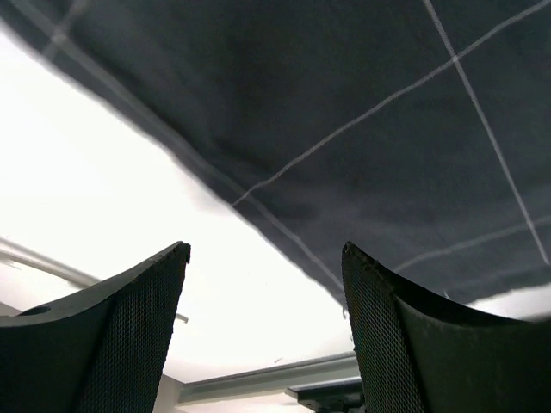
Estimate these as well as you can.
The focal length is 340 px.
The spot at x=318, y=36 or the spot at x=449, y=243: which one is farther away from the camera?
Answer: The spot at x=449, y=243.
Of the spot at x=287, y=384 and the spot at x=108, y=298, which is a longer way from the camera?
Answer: The spot at x=287, y=384.
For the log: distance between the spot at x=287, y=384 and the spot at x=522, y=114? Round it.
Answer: Around 13 inches.
